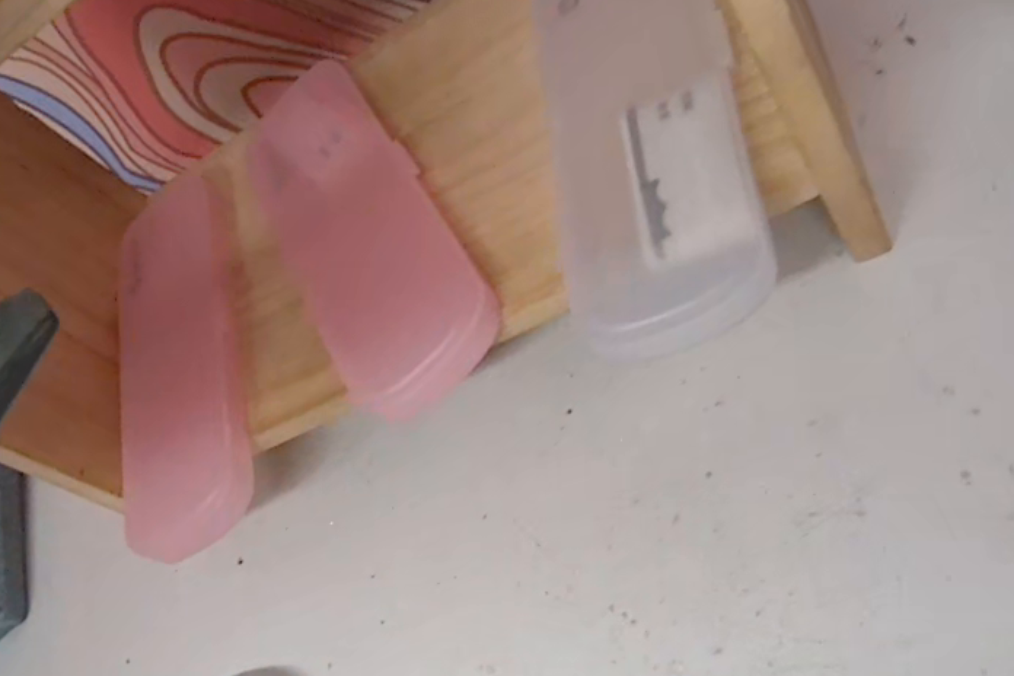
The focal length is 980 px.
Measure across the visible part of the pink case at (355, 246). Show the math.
Physical size ≈ 7.7 cm
Edge pixels: (297, 282), (430, 201)
Size in pixels = √((430 − 297)² + (282 − 201)²) = 156 px
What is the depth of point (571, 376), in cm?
46.9
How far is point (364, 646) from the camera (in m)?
0.486
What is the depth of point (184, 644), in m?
0.564
